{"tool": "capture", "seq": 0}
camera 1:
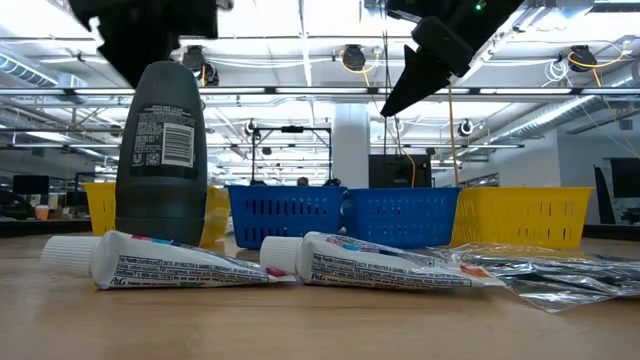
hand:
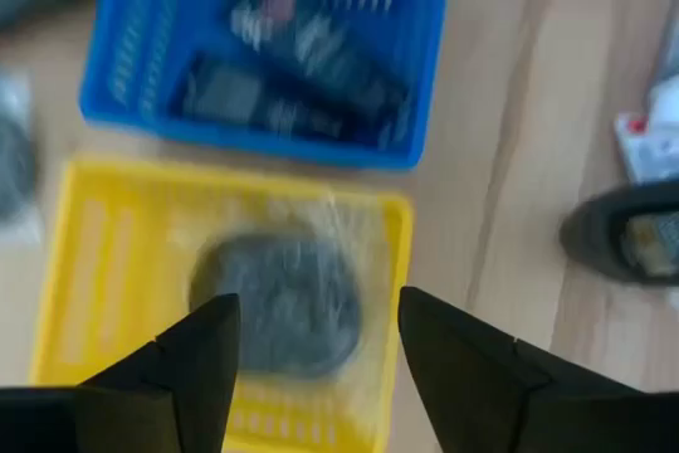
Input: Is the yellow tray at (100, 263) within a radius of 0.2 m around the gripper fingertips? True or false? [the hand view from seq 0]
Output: True.
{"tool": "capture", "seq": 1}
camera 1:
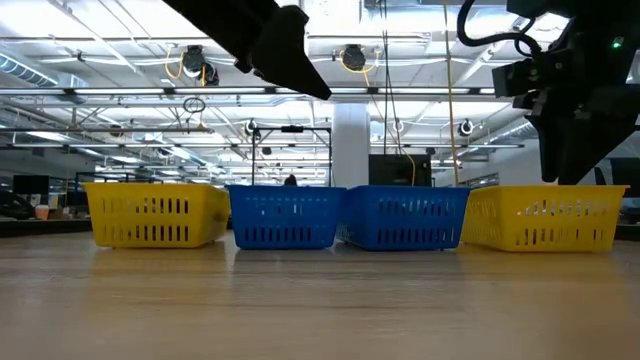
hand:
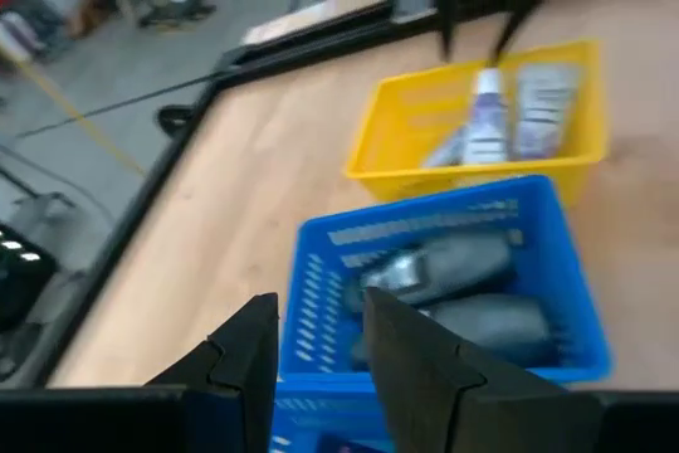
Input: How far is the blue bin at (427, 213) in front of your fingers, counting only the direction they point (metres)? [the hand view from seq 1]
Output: 0.145
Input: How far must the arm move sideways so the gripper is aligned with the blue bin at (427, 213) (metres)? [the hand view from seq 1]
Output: right by 0.082
